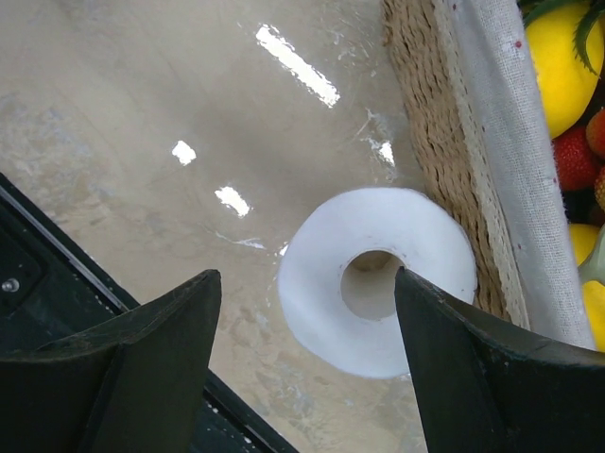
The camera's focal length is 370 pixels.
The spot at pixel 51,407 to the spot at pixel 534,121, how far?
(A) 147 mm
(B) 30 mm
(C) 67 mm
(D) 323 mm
A
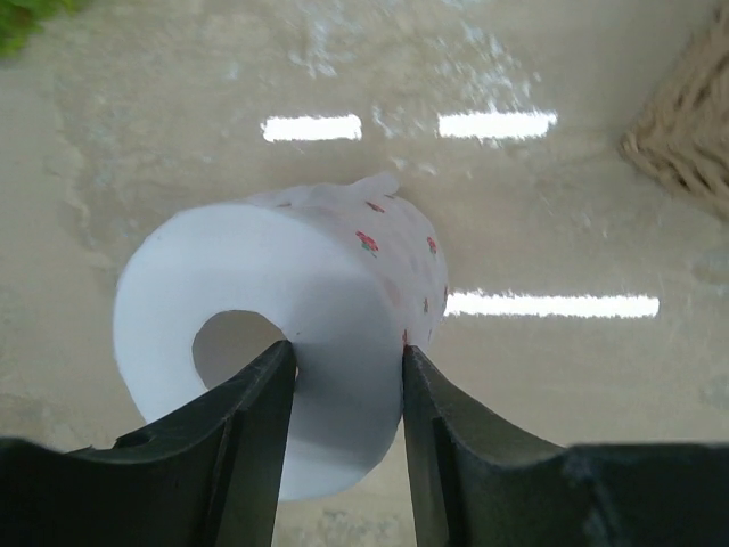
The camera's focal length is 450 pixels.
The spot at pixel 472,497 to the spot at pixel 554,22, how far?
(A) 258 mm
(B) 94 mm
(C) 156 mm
A
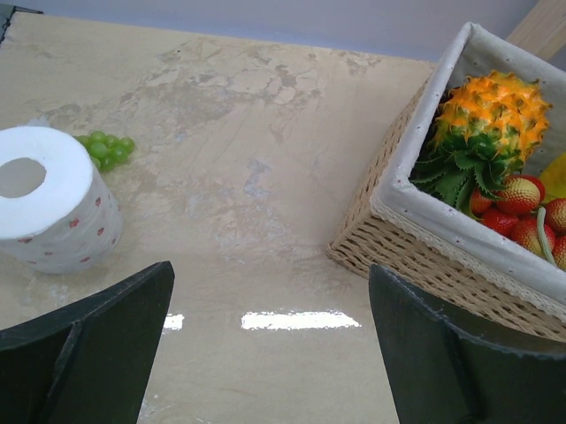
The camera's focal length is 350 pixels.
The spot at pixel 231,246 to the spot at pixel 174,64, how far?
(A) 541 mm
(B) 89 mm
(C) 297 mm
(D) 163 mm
C
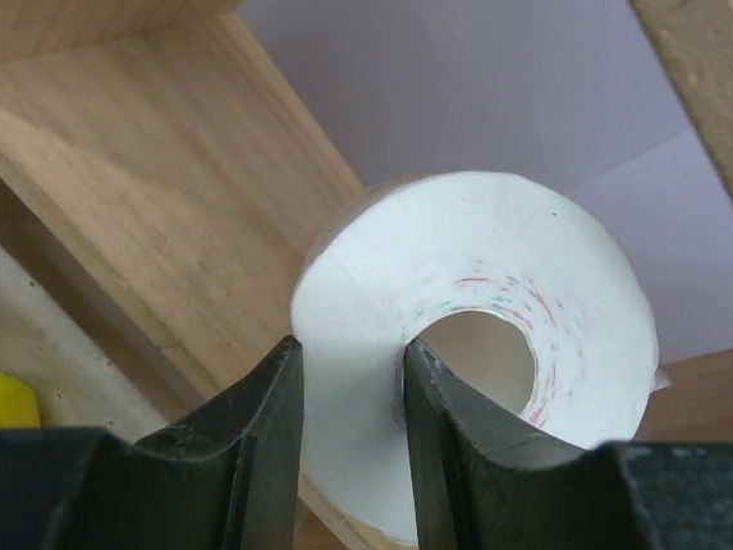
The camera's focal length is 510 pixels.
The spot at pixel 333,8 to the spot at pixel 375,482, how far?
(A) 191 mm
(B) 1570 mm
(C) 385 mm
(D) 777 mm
C
